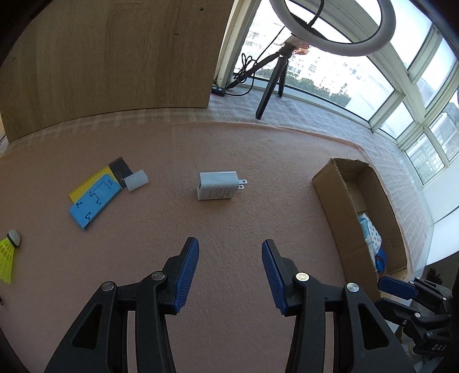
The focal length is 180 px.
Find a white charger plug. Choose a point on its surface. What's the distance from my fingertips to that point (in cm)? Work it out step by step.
Where the fingertips would meet: pixel (230, 241), depth: about 13.1 cm
White charger plug: pixel (219, 186), depth: about 20.6 cm
Ahead = object depth - fingertip depth = 20.6 - 13.1 = 7.5 cm
Right of the fingertips: about -1.3 cm
Down from the fingertips: about -4.6 cm
Total distance = sqrt(ahead^2 + right^2 + down^2) = sqrt(7.5^2 + (-1.3)^2 + (-4.6)^2) = 8.9 cm
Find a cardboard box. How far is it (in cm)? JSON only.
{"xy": [338, 207], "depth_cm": 24.5}
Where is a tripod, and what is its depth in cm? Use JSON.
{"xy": [269, 86], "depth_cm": 32.6}
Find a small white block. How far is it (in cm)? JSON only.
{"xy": [136, 180], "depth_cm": 20.3}
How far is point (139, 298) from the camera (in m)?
0.058
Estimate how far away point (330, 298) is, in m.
0.061
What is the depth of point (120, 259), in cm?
16.1
